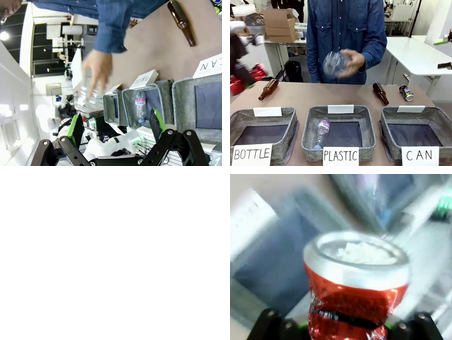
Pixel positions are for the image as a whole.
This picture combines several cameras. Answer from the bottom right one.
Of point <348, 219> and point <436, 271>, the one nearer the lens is point <348, 219>.
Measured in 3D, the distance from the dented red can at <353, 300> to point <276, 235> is 12 inches.
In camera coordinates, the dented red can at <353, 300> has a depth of 4 inches.
